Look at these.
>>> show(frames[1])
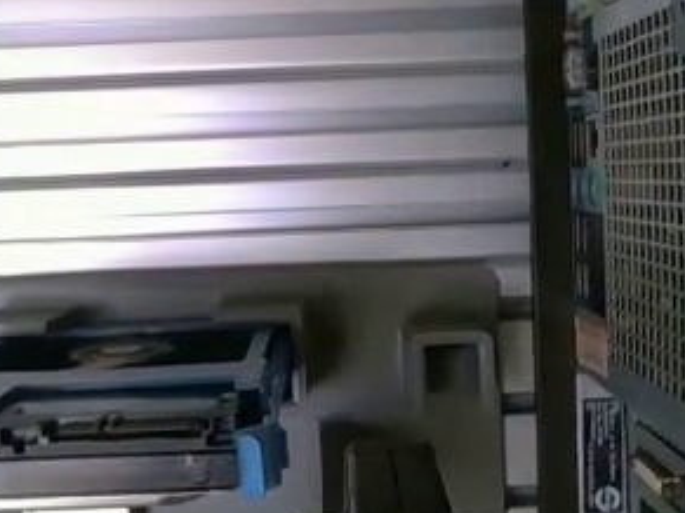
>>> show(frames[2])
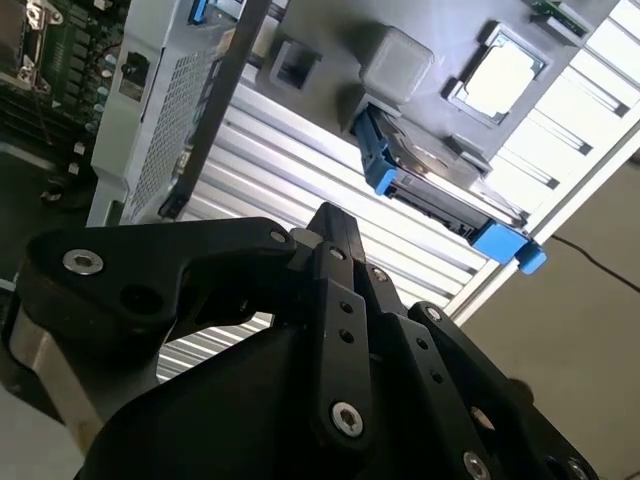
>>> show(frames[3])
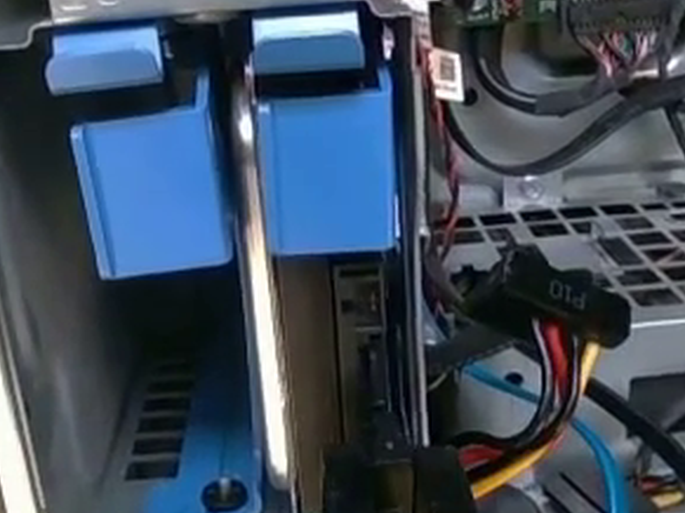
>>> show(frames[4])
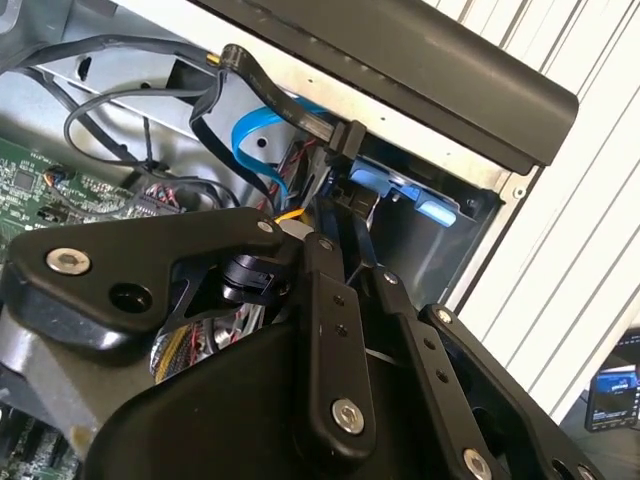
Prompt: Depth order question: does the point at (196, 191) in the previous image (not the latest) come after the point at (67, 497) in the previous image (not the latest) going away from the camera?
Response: no

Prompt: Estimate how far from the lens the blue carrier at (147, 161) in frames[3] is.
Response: ~14.6 cm

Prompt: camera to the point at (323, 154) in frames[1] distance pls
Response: ~37.6 cm

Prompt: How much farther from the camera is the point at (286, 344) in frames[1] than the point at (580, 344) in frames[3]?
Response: 18.5 cm

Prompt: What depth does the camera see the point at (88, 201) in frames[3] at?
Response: ~14.6 cm

